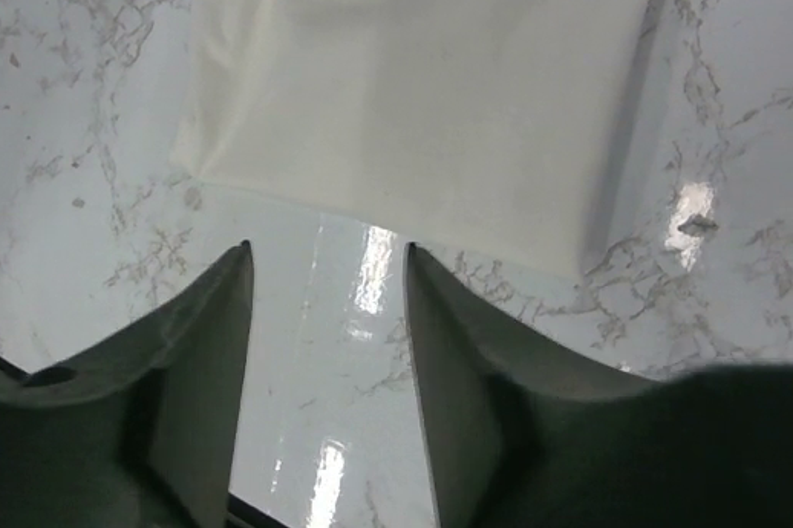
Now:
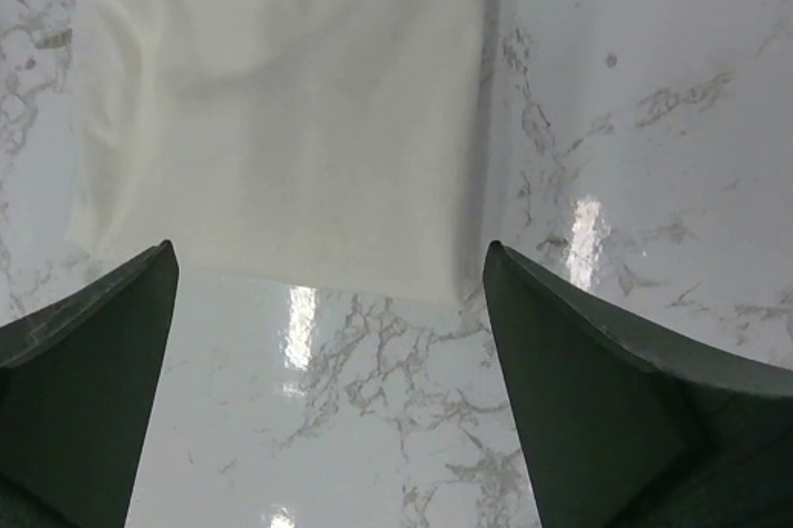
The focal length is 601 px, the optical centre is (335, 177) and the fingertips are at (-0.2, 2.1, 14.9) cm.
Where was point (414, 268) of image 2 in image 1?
[532, 233]
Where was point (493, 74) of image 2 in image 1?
[658, 25]
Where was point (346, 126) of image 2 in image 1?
[478, 69]
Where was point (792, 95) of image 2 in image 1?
out of view
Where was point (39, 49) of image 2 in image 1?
out of view
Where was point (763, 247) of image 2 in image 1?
out of view
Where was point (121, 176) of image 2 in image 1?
[231, 100]
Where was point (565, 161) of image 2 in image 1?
[731, 135]
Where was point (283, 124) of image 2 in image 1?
[408, 60]
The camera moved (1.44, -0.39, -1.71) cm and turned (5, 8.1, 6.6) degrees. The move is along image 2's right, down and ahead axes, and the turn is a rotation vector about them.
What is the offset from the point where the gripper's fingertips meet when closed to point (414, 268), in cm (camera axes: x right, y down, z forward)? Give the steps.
In image 1: (532, 233)
Lens distortion: small
With the camera's turn undone = (532, 233) rotated by (-5, -8.1, -6.6) degrees = (451, 266)
Disparity in x = 451 - 414 = 37 px
Pixels from centre = 451 - 335 = 116 px
Depth = (focal length * move right - pixels from centre * move ahead) / disparity = (601 * 1.44 - 116 * (-1.71)) / 37 = (865.44 - (-198.36)) / 37 = 1063.8 / 37 = 28.8 cm
Right of the camera = (x - centre x) * depth / focal length = (414 - 335) * 28.8 / 601 = 3.8 cm
Down from the camera = (y - centre y) * depth / focal length = (268 - 177) * 28.8 / 601 = 4.4 cm
From the fingertips = (right, down, depth) - fingertips = (3.8, 4.4, 28.8) - (-0.2, 2.1, 14.9) = (4.0, 2.3, 13.9) cm
Between the fingers? no
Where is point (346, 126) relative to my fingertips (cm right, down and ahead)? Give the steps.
In image 1: (478, 69)
Lens distortion: small
With the camera's turn undone = (478, 69) rotated by (-5, -8.1, -6.6) degrees = (380, 114)
Disparity in x = 380 - 346 = 34 px
Pixels from centre = 380 - 335 = 45 px
Depth = (focal length * move right - pixels from centre * move ahead) / disparity = (601 * 1.44 - 45 * (-1.71)) / 34 = (865.44 - (-76.95)) / 34 = 942.39 / 34 = 27.7 cm
Right of the camera = (x - centre x) * depth / focal length = (346 - 335) * 27.7 / 601 = 0.5 cm
Down from the camera = (y - centre y) * depth / focal length = (126 - 177) * 27.7 / 601 = -2.4 cm
From the fingertips = (right, down, depth) - fingertips = (0.5, -2.4, 27.7) - (-0.2, 2.1, 14.9) = (0.7, -4.5, 12.8) cm
Between the fingers? no
